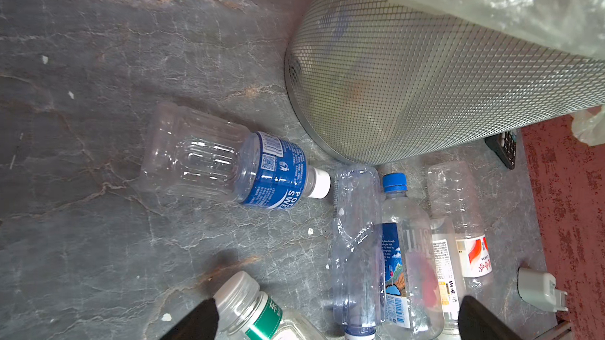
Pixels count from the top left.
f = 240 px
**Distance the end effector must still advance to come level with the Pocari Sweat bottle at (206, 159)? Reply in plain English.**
In the gripper's forward direction, the gap from the tips to the Pocari Sweat bottle at (206, 159) measures 9.6 centimeters.

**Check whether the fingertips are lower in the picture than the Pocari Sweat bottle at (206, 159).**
Yes.

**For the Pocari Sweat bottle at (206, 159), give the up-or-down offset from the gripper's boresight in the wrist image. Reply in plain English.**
Measured in the wrist cam image, the Pocari Sweat bottle at (206, 159)'s vertical distance from the end effector's aim line is 1.7 centimeters up.

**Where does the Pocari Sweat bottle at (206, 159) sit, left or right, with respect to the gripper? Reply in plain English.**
Relative to my fingers, the Pocari Sweat bottle at (206, 159) is on my left.

